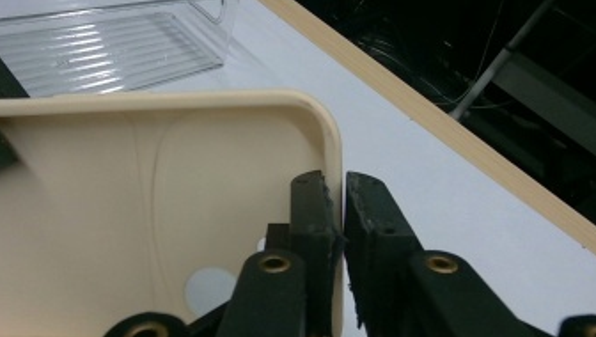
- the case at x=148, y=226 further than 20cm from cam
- no
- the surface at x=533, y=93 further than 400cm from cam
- no
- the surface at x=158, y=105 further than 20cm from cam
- no
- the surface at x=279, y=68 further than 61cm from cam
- no
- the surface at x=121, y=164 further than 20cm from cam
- no
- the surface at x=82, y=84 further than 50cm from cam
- no
